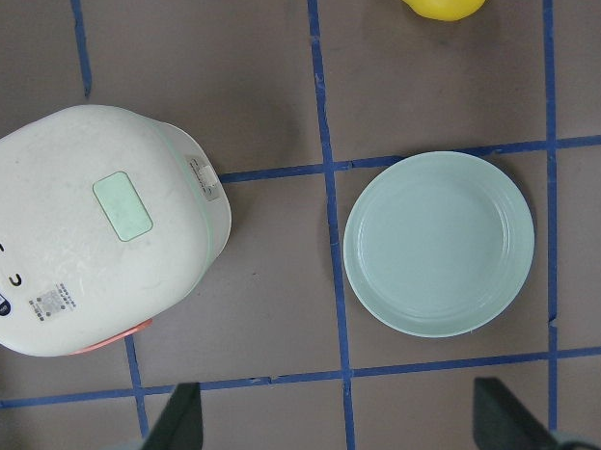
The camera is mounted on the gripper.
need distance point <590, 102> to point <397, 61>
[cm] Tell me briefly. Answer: Point <397, 61> lies at a distance from point <590, 102> of about 20.9 centimeters.
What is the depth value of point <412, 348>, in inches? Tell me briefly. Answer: Point <412, 348> appears at a camera distance of 20.3 inches.
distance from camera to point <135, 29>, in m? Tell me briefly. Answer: Measured from the camera, point <135, 29> is 0.465 meters away.
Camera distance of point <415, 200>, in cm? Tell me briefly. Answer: The estimated depth of point <415, 200> from the camera is 47.7 centimeters.
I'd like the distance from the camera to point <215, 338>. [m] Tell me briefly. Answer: The distance from the camera to point <215, 338> is 0.518 meters.
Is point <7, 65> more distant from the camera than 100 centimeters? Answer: Nope
